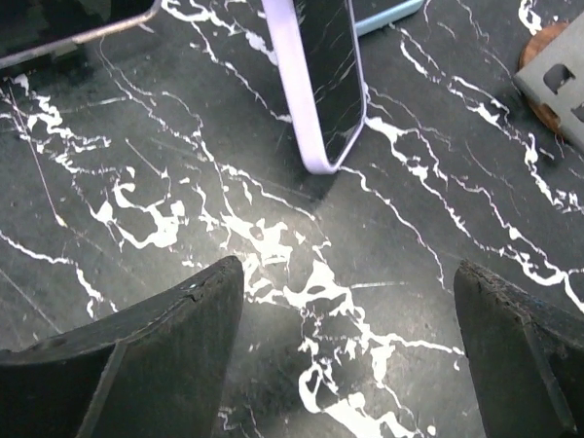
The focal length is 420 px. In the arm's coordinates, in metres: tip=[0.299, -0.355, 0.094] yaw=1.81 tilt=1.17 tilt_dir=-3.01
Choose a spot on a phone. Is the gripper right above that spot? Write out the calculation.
Phone: at (309, 12)
Where the gripper would land: (313, 291)
Offset right in the picture: about -0.019 m
Offset up in the picture: about 0.096 m
Picture right, in the arm's axes = (cos(yaw), sin(yaw)) = (cos(1.81), sin(1.81)) = (-0.237, 0.972)
Picture up, in the arm's axes = (-sin(yaw), cos(yaw)) = (-0.972, -0.237)
Move = offset right * picture right + offset up * picture up = -0.019 * (-0.237, 0.972) + 0.096 * (-0.972, -0.237) = (-0.089, -0.041) m
Goal = tip + move = (0.299, -0.355) + (-0.089, -0.041) = (0.210, -0.396) m
Length of the move = sqrt((-0.089)^2 + (-0.041)^2) = 0.098 m
Lined up (within 0.02 m)? 0.098 >= 0.02, so no
